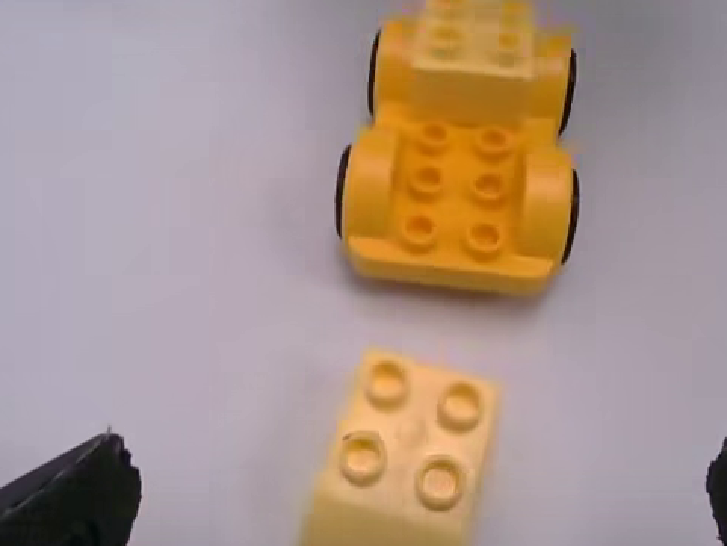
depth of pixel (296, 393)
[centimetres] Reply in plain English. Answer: The distance from the camera to pixel (296, 393) is 14.8 centimeters.
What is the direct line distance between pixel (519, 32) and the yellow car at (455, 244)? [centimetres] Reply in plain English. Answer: The segment joining pixel (519, 32) and the yellow car at (455, 244) has a length of 6.2 centimeters.
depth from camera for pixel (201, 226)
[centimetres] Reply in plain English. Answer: The image puts pixel (201, 226) at a depth of 17.6 centimeters.
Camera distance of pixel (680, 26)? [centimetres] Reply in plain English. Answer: Relative to the camera, pixel (680, 26) sits at a depth of 21.1 centimeters.
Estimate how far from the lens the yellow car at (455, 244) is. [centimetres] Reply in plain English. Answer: The depth of the yellow car at (455, 244) is 14.3 centimeters.
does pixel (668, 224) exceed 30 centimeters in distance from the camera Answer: no
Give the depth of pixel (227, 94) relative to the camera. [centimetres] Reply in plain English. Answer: Seen from the camera, pixel (227, 94) lies at a depth of 20.4 centimeters.
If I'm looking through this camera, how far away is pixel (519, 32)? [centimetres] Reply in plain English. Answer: From where the picture was taken, pixel (519, 32) is about 15.4 centimeters away.
